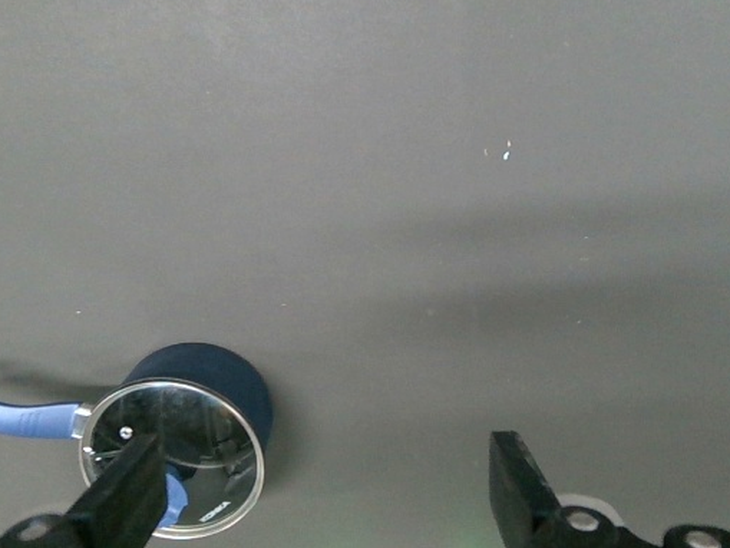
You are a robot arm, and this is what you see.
Along the camera's viewing axis, the spot at pixel (x=562, y=78) is 47.8 cm out.
Of the spot at pixel (x=144, y=466) and the spot at pixel (x=392, y=177), the camera is closer to the spot at pixel (x=144, y=466).
The spot at pixel (x=112, y=19) and the spot at pixel (x=696, y=334) differ in depth, and the closer of them is the spot at pixel (x=112, y=19).
